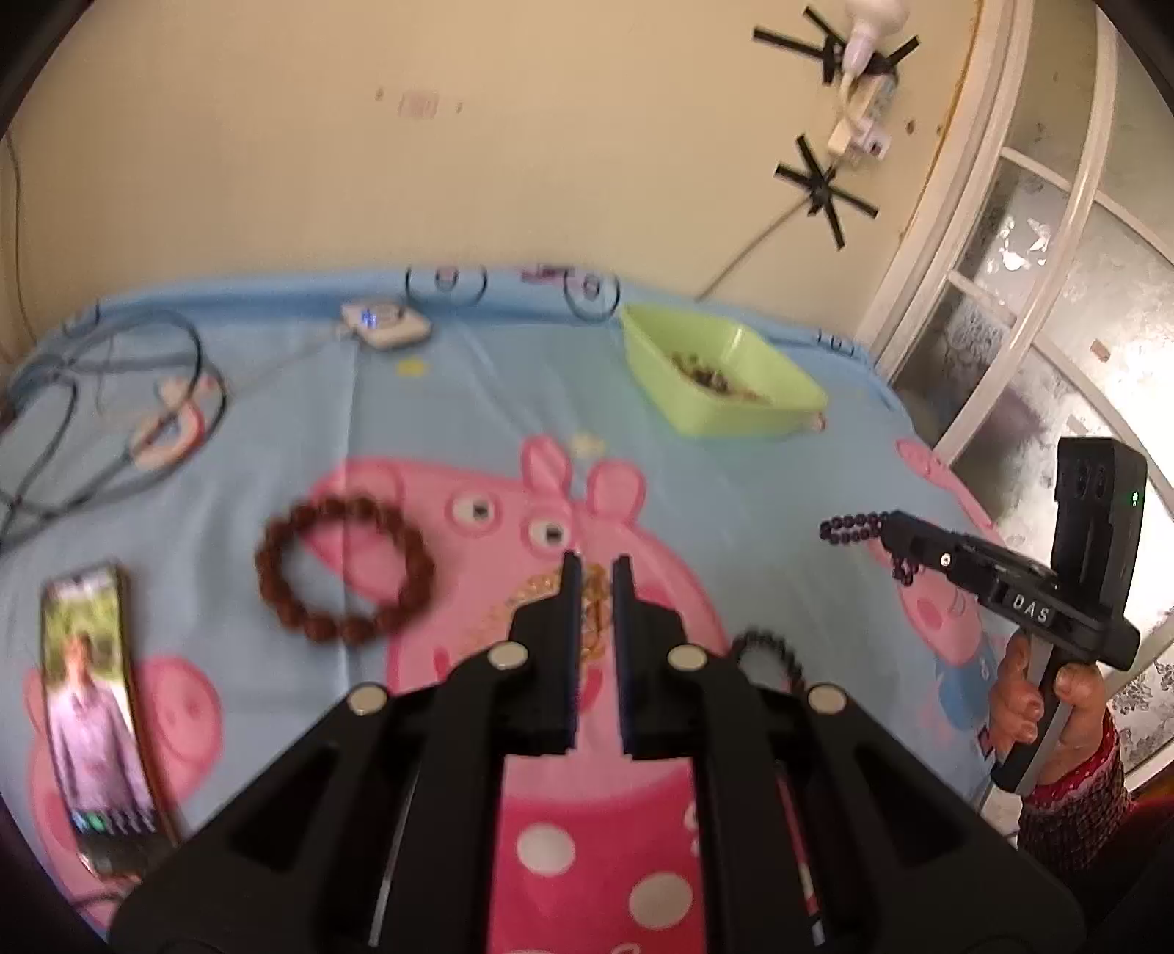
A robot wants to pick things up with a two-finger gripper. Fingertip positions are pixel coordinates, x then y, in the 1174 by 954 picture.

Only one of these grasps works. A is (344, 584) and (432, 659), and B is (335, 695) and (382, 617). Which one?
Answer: A

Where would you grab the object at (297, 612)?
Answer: [[244, 597], [312, 577]]

